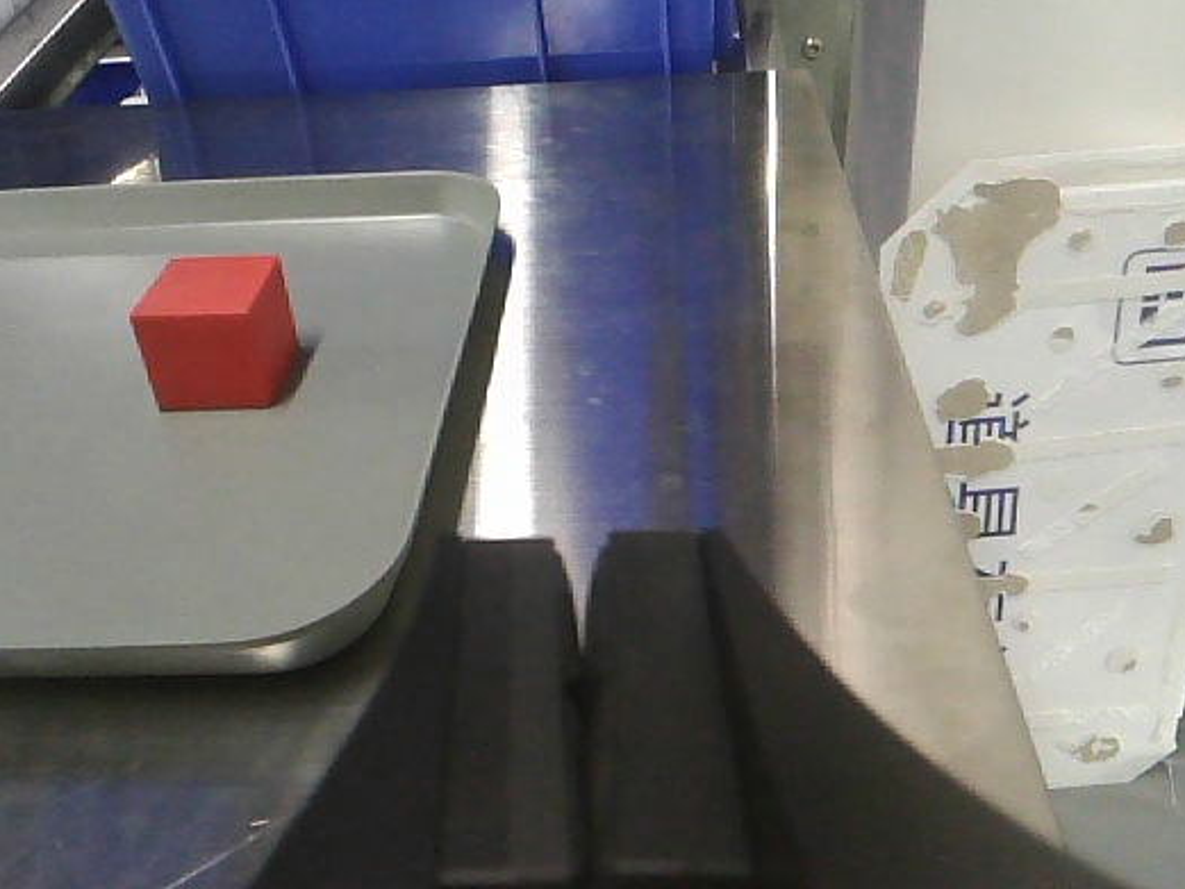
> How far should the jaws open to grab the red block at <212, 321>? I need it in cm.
~4.8 centimeters
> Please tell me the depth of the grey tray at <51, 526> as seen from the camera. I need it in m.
~0.316 meters
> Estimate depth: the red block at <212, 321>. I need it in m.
~0.328 meters
